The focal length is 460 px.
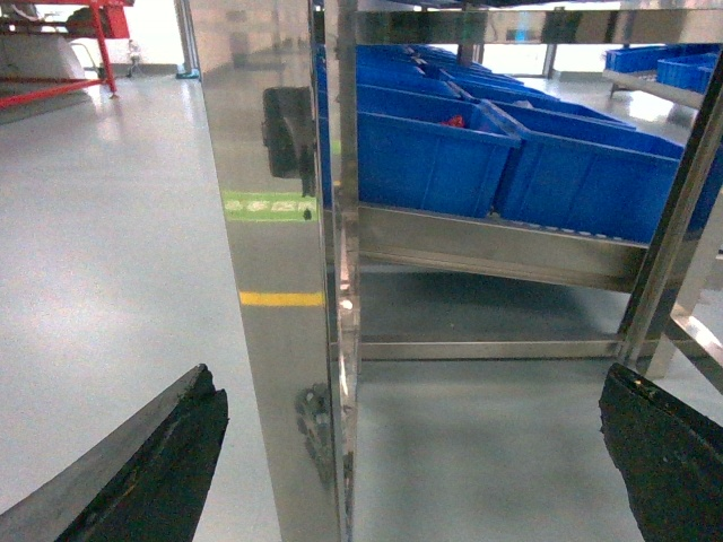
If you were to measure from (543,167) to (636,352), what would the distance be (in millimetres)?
406

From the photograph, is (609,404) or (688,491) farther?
(609,404)

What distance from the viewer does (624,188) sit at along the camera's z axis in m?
0.863

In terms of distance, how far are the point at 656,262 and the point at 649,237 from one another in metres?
0.135

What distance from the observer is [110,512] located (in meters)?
0.065

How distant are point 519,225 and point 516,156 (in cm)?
12.6

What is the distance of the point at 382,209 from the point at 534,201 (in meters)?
0.300

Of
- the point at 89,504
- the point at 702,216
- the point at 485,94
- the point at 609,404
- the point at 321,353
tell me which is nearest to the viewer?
the point at 89,504

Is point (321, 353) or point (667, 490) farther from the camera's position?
point (321, 353)

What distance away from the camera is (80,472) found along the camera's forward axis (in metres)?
0.068

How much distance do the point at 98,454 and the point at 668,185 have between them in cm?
100.6

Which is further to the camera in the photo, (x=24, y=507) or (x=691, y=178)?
(x=691, y=178)

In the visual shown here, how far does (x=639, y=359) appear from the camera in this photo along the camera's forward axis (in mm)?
876

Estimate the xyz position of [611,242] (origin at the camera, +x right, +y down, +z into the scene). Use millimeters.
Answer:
(451, -74, 854)

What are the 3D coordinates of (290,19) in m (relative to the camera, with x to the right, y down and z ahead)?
(-0.026, -0.083, 0.144)

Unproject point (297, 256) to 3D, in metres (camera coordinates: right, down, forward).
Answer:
(-0.028, -0.010, 0.176)

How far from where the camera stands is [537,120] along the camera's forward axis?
3.639ft

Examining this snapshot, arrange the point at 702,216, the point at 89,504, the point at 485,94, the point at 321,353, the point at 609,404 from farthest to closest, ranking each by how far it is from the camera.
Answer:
the point at 485,94
the point at 702,216
the point at 321,353
the point at 609,404
the point at 89,504

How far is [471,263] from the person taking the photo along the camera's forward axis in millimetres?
871

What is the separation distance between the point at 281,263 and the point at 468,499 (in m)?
0.646

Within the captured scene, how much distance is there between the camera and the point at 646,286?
84.3 centimetres

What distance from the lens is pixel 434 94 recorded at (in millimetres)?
1360

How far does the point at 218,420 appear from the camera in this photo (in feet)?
0.322
